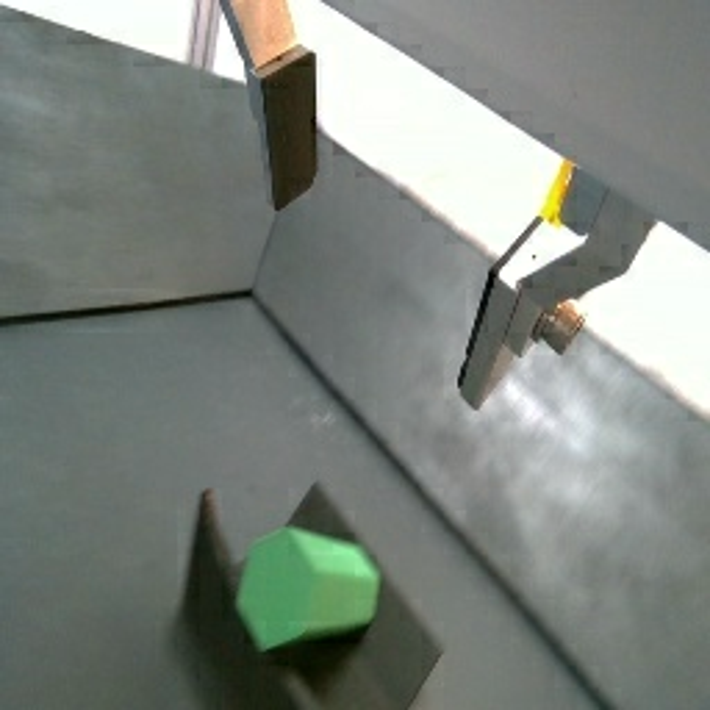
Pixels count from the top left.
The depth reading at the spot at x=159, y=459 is 0.329 m.
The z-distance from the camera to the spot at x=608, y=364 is 0.408 m.
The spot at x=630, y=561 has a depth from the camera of 0.348 m.
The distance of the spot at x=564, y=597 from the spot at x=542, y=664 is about 0.045 m.
